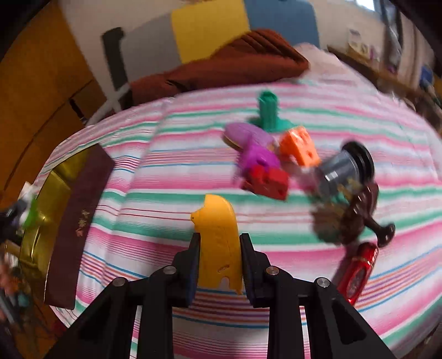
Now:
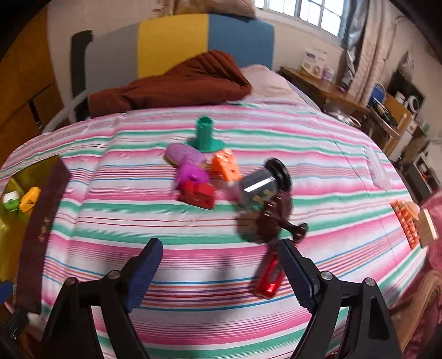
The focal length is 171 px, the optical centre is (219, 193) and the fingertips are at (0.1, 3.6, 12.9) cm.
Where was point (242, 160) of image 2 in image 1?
[315, 143]
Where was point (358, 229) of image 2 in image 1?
[429, 230]
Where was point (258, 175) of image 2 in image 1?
[338, 159]
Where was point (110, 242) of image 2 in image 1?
[159, 239]
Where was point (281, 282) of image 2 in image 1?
[361, 292]
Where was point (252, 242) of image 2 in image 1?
[330, 244]
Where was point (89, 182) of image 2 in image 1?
[135, 170]
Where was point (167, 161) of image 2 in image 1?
[227, 144]
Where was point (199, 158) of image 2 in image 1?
[265, 139]
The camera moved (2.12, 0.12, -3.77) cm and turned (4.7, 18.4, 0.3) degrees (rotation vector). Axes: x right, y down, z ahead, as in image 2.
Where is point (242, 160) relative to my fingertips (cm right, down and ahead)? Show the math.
Match in image 1: (315, 143)
Lens distortion: too large to triangulate
Estimated depth ≈ 28.0 cm
Right of the camera = (x - centre x) * depth / focal length = (242 - 219) * 28.0 / 171 = 3.8 cm
Down from the camera = (y - centre y) * depth / focal length = (160 - 193) * 28.0 / 171 = -5.4 cm
Offset = (right, down, depth) - fingertips = (3.8, -5.4, 28.0) - (0.1, 3.6, 12.9) = (3.7, -9.0, 15.1) cm
Would the fingertips close on that exact spot? no
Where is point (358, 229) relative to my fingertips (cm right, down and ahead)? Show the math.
Match in image 1: (429, 230)
Lens distortion: too large to triangulate
Estimated depth ≈ 20.8 cm
Right of the camera ≈ 22.9 cm
Down from the camera ≈ 6.0 cm
Offset = (right, down, depth) - fingertips = (22.9, 6.0, 20.8) - (0.1, 3.6, 12.9) = (22.8, 2.4, 7.9) cm
Would the fingertips close on that exact spot? no
